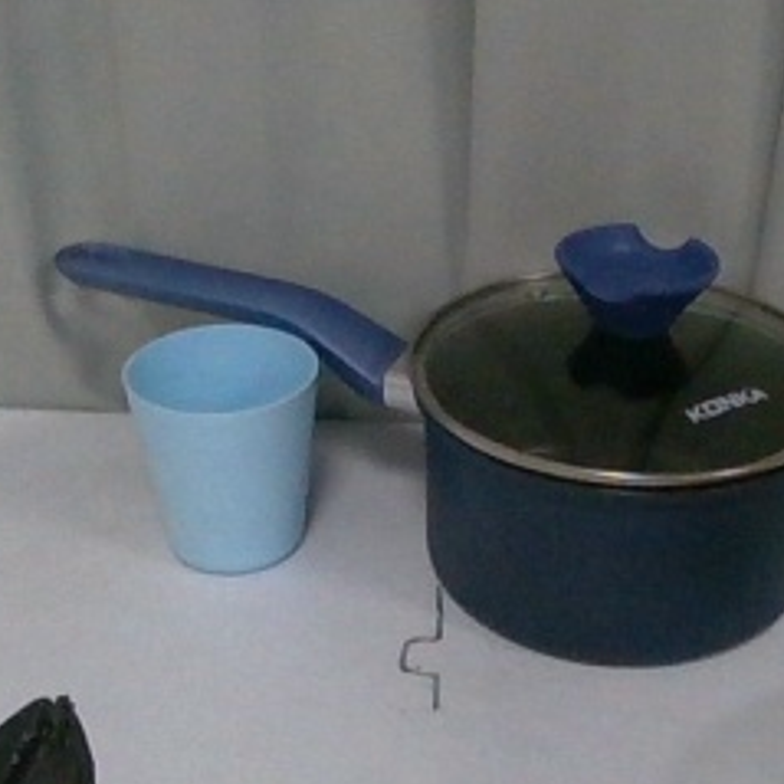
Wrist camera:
So how long's the blue cup at pixel (x=208, y=447)? Looks like 102 millimetres.
How wide is the blue cup at pixel (x=208, y=447), for grasping purposes? roughly 64 millimetres
Work out how far the pot at pixel (x=677, y=516) is from the blue cup at pixel (x=208, y=447). About 178 millimetres, straight-line.
